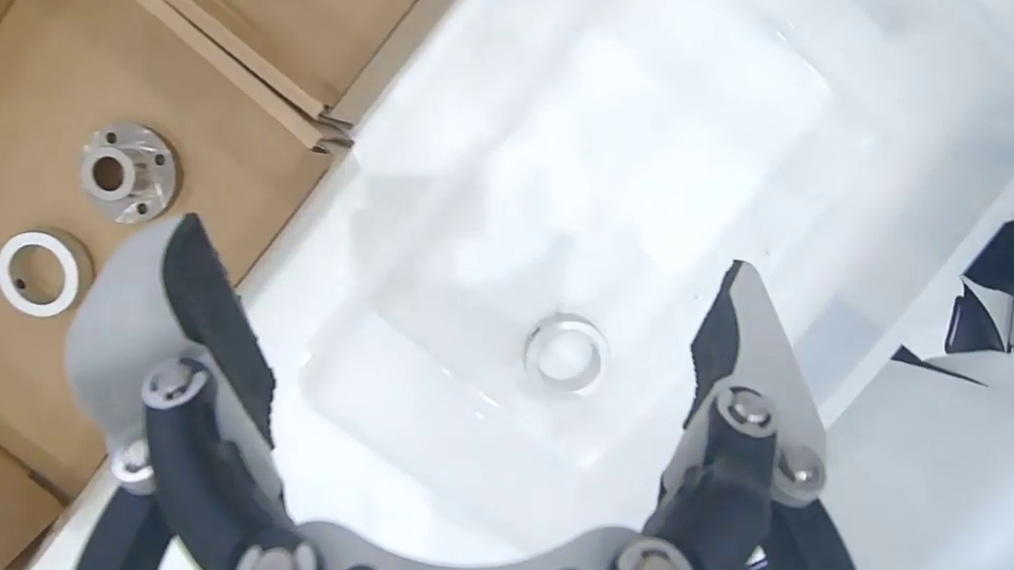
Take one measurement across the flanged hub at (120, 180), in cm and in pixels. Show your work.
Real span ≈ 4.9 cm
Edges: (97, 204), (163, 138)
Span in the image = √((163 - 97)² + (204 - 138)²) = 93 px
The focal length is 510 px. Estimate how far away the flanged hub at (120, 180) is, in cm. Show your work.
Distance from the camera = focal length × real span / span in the image = 510 × 4.9 / 93 = 26.9 cm
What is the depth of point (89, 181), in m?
0.262
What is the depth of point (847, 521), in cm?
30.2
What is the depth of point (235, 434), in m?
0.079
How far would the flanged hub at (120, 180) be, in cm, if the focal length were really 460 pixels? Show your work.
Distance from the camera = focal length × real span / span in the image = 460 × 4.9 / 93 = 24.2 cm
